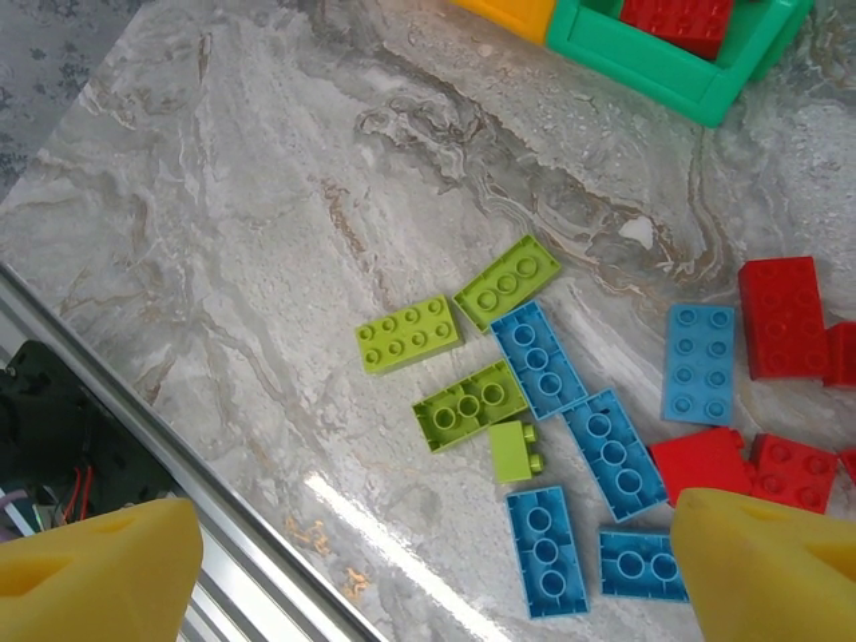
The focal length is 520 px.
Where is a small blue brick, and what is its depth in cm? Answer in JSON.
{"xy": [551, 574], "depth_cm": 27.6}
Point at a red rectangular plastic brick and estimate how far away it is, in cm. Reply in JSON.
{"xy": [780, 297], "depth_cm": 27.1}
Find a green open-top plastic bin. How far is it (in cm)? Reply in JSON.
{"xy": [586, 32], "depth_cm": 31.5}
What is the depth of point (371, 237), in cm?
37.5
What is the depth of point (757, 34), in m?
0.260
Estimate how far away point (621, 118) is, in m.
0.340
